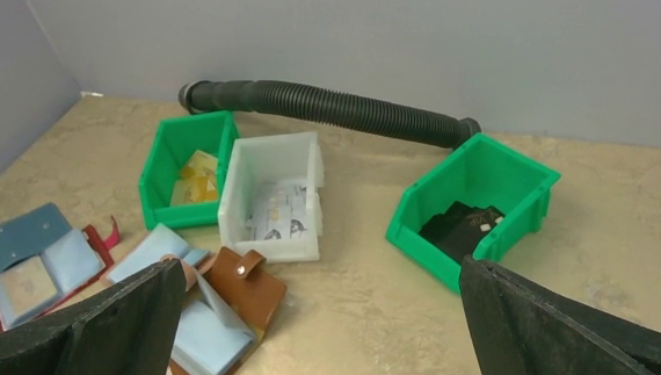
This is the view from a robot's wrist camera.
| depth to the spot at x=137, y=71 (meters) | 0.944 |
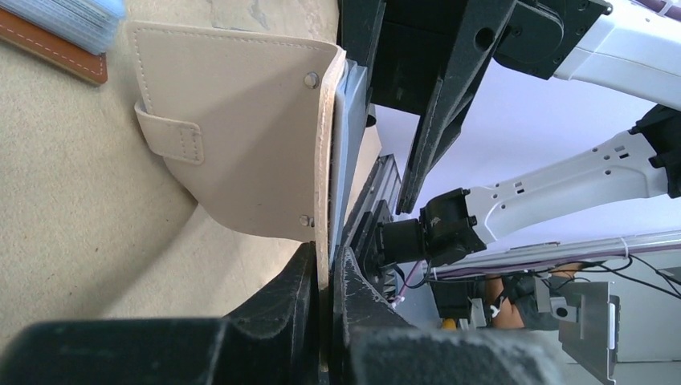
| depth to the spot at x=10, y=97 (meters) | 0.130 |
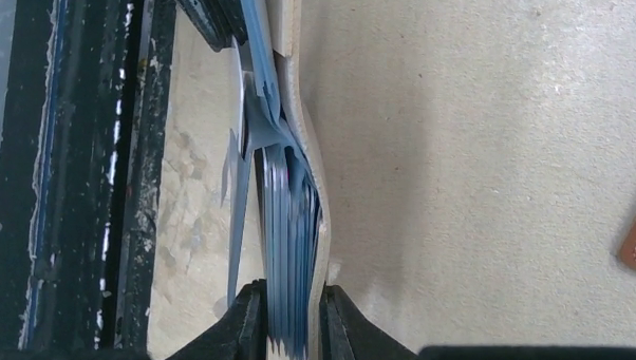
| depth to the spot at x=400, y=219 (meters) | 0.194 |
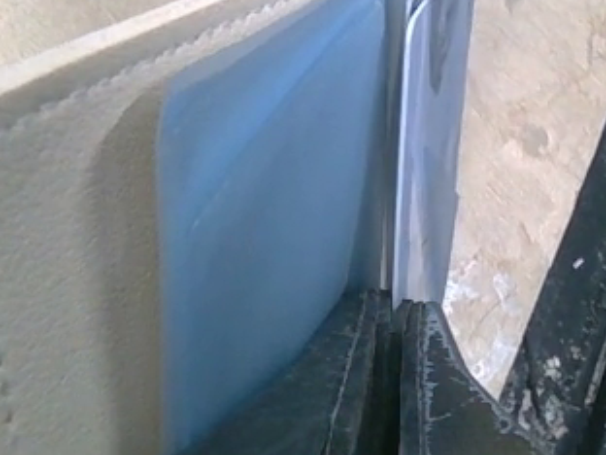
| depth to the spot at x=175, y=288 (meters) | 0.085 |
